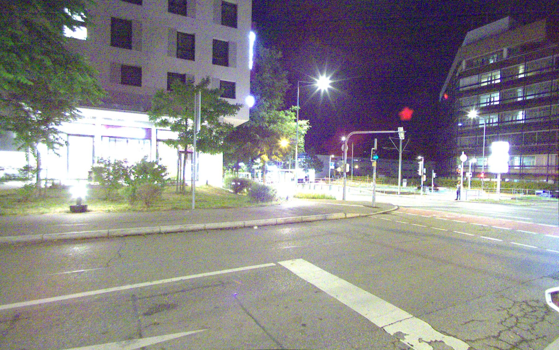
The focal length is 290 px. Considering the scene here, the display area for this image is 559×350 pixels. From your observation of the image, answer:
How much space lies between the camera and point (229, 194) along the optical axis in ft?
47.1

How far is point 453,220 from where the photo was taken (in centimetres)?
1009

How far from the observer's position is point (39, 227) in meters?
5.98

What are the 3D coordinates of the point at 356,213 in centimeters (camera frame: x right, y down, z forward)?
(286, 136, 1101)

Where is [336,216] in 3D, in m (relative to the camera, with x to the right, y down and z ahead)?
(1.97, 1.37, 10.27)

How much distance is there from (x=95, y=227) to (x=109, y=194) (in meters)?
6.26

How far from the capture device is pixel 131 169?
1111cm

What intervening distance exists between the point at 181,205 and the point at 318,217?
181 inches

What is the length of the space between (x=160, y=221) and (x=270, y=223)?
9.77 feet

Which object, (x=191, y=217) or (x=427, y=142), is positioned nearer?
(x=191, y=217)

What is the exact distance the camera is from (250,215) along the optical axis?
342 inches

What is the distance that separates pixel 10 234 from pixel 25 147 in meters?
4.81

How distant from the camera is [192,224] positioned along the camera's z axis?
7.25 metres

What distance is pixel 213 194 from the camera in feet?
45.0

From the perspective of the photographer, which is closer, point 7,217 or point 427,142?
point 7,217

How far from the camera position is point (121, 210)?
329 inches

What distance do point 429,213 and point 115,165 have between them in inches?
500

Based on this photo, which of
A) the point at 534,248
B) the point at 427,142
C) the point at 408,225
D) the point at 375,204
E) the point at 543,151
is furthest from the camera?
the point at 543,151

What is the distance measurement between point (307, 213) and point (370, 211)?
4049 mm

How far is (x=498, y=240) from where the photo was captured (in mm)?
6924

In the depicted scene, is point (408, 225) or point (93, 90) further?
point (408, 225)

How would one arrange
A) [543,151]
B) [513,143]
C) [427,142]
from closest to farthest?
[427,142] → [543,151] → [513,143]

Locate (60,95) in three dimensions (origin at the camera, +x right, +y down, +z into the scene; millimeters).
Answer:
(-7638, -2708, 9882)
